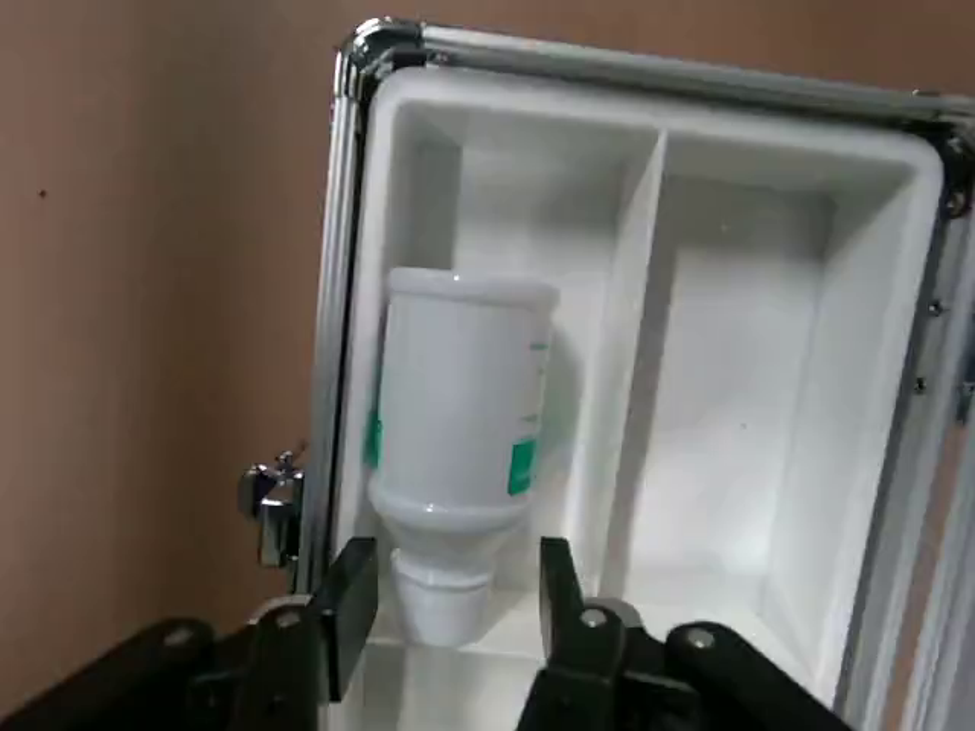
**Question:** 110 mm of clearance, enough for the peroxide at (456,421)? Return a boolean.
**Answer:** true

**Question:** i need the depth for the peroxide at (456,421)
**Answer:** The peroxide at (456,421) sits about 14.3 cm away.

